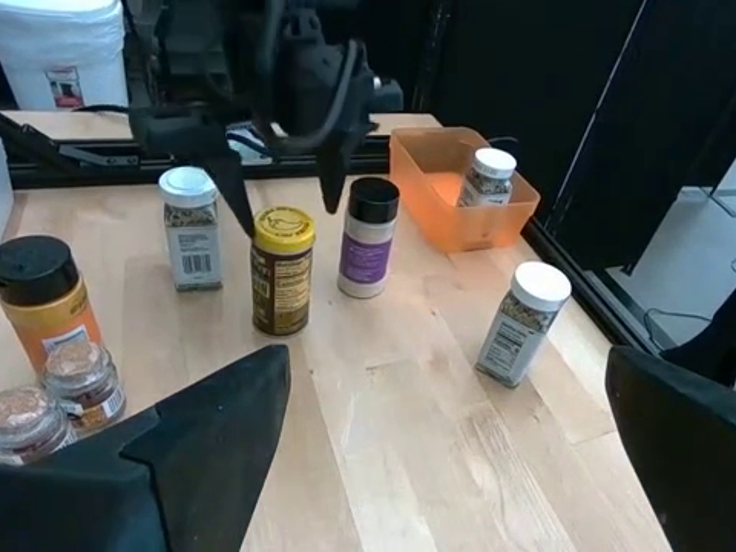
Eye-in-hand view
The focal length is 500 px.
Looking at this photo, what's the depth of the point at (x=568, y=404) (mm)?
Around 421 millimetres
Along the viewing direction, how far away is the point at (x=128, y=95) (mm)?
Around 2093 millimetres
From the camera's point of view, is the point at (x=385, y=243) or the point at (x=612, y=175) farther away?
The point at (x=612, y=175)
